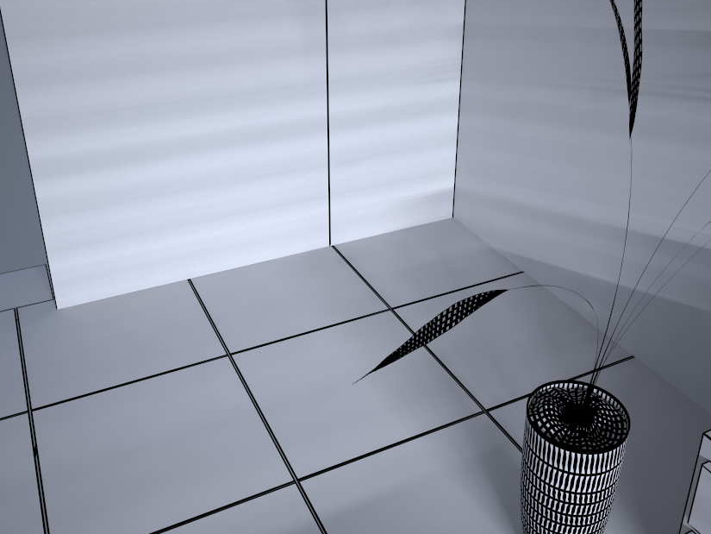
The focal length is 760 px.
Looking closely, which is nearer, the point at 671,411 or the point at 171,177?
the point at 671,411

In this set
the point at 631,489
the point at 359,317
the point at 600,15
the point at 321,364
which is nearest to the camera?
the point at 631,489

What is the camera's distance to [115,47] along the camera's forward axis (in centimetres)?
245

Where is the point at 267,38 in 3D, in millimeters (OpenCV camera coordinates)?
(-315, -812, 2650)

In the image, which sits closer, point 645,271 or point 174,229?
point 645,271

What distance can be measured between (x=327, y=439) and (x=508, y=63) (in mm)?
1506

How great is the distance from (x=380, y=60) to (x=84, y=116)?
1.10 metres

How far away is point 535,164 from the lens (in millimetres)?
2771

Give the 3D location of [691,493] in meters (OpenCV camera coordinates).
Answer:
(0.72, 0.48, 1.67)

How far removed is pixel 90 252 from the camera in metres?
2.75

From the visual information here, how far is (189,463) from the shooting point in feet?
7.08

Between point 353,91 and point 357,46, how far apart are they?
0.58ft

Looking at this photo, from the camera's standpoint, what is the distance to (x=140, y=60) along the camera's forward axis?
2.50m

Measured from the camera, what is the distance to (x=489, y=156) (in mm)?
3030

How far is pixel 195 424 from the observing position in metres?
2.29

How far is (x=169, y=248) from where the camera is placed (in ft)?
9.44

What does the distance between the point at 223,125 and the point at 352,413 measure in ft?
3.71

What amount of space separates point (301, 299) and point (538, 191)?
97 cm

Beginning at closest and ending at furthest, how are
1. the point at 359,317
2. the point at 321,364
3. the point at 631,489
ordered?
the point at 631,489
the point at 321,364
the point at 359,317

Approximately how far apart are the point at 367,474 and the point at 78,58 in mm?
1560

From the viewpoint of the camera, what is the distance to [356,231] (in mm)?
3219

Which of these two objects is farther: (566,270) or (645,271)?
(566,270)

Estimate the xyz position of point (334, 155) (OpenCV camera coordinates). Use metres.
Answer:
(-0.08, -0.44, 3.00)
